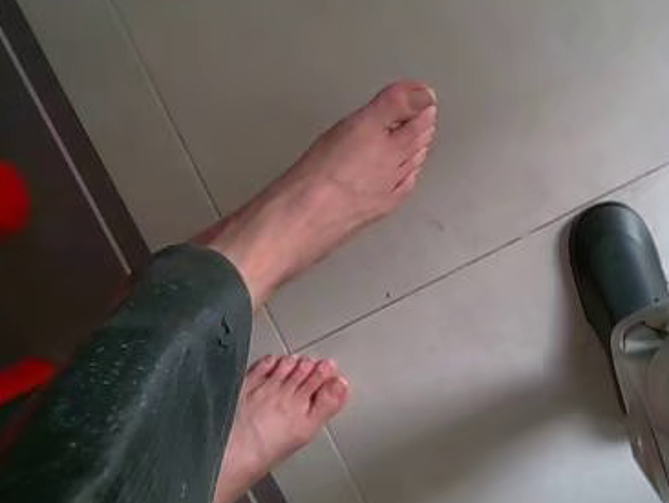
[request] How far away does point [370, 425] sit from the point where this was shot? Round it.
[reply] Looks like 0.67 m.
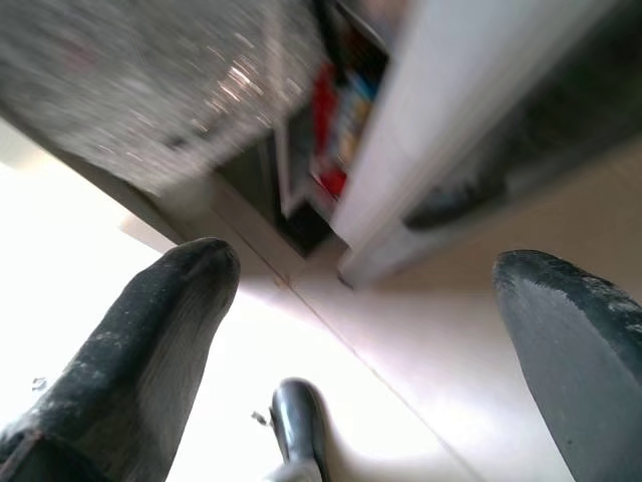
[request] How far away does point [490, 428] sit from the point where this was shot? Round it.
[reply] Looks like 0.66 m.
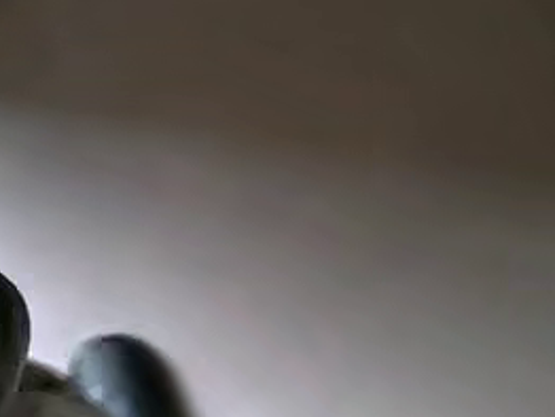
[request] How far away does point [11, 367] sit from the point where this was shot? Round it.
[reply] Looks like 0.10 m.
